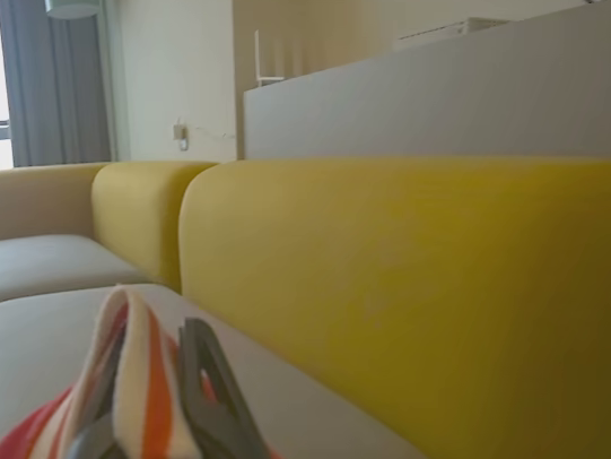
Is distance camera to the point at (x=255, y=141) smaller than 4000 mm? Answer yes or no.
Yes
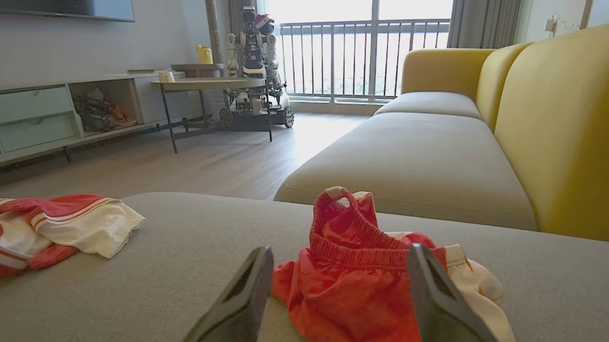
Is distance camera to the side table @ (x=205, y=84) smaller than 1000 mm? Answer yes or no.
No
